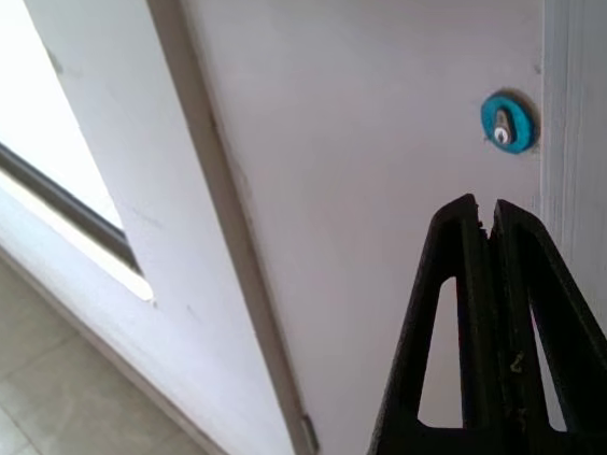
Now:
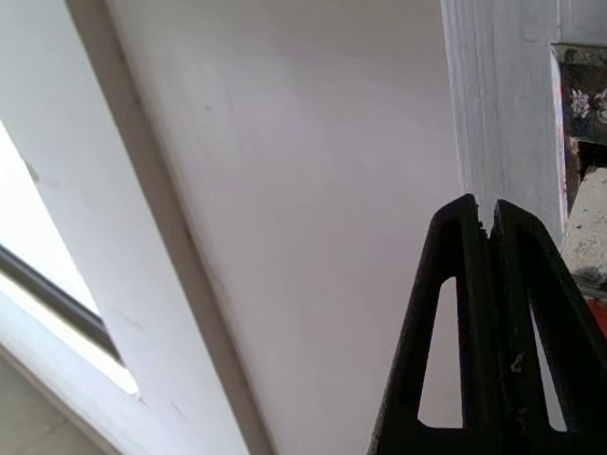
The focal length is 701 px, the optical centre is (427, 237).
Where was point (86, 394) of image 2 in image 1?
[98, 304]
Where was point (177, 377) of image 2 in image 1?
[193, 276]
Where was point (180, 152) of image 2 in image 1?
[210, 35]
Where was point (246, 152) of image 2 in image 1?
[279, 30]
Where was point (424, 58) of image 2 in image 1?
out of view
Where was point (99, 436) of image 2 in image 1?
[109, 348]
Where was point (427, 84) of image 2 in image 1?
out of view
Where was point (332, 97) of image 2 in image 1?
out of view
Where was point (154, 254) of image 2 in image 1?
[178, 144]
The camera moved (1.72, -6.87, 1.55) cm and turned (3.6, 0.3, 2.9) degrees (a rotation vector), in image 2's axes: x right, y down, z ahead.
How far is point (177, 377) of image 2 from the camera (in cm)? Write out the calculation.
Match in image 1: (193, 276)
Lens distortion: small
Without the rotation = (193, 276) rotated by (-3.6, -0.3, -2.9) degrees = (191, 332)
Disparity in y = 332 - 377 = -45 px
Pixels from centre = 332 - 237 = 95 px
Depth = (focal length × move down - pixels from centre × move ahead) / disparity = (701 × (-6.87) - 95 × 1.55) / (-45) = (-4815.87 - 147.25) / (-45) = -4963.12 / (-45) = 110.3 cm
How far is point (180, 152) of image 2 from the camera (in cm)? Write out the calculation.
Match in image 1: (210, 35)
Lens distortion: small
Without the rotation = (210, 35) rotated by (-3.6, -0.3, -2.9) degrees = (201, 93)
Disparity in y = 93 - 152 = -59 px
Pixels from centre = 93 - 237 = -144 px
Depth = (focal length × move down - pixels from centre × move ahead) / disparity = (701 × (-6.87) - (-144) × 1.55) / (-59) = (-4815.87 - (-223.2)) / (-59) = -4592.67 / (-59) = 77.8 cm
